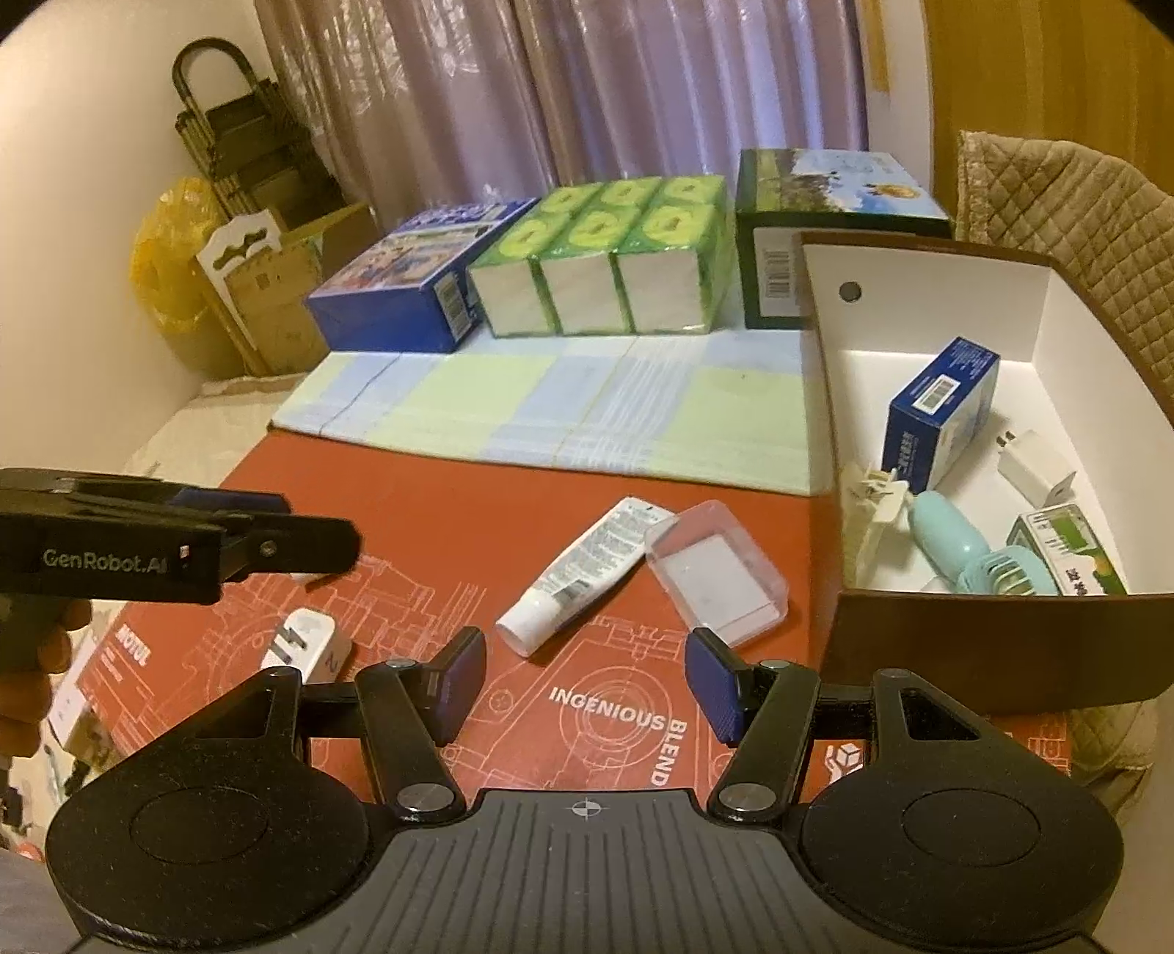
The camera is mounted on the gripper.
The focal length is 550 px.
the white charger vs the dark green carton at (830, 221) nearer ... The white charger.
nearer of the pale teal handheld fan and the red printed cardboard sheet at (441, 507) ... The pale teal handheld fan.
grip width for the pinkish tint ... 6.3 cm.
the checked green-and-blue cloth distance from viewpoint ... 46.8 cm.
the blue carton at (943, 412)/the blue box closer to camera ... The blue carton.
